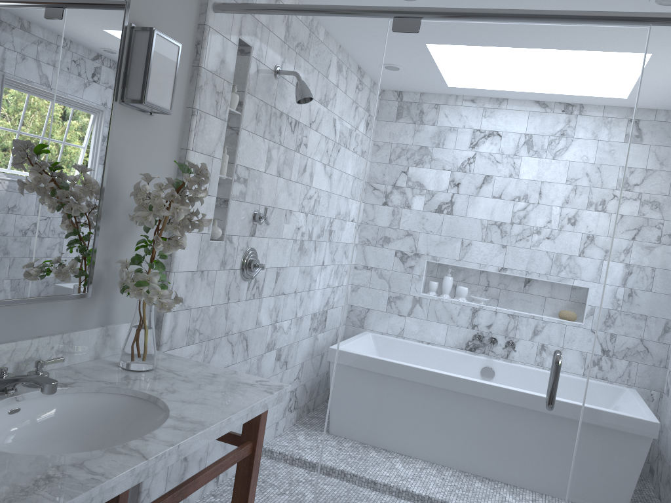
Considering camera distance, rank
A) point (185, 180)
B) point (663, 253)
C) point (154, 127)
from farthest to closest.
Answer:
point (663, 253) → point (154, 127) → point (185, 180)

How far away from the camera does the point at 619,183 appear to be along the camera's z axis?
6.16 meters

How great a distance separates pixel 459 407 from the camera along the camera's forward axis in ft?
15.8

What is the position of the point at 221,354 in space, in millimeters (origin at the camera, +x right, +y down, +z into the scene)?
(-958, 864, 4867)

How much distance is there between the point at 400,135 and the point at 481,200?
132cm

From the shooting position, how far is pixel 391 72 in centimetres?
690

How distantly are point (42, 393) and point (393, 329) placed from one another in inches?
182

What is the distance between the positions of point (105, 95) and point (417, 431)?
3884 mm

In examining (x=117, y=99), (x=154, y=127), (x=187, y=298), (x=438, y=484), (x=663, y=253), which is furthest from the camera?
(x=663, y=253)

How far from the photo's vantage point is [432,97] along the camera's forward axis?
705cm

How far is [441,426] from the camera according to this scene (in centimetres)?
481

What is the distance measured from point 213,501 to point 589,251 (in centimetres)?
427

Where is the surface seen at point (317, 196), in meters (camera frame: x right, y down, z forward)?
(-0.19, -0.58, 6.06)

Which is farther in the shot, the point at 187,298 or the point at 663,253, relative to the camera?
the point at 663,253

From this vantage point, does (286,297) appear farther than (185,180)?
Yes

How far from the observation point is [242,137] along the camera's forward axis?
227 inches

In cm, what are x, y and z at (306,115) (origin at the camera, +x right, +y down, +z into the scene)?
(-31, -146, 623)

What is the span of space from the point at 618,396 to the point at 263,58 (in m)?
4.83

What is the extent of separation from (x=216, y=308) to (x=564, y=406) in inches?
117

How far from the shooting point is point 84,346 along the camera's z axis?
193cm

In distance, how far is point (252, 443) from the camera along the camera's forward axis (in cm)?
193

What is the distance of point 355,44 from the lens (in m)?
6.68
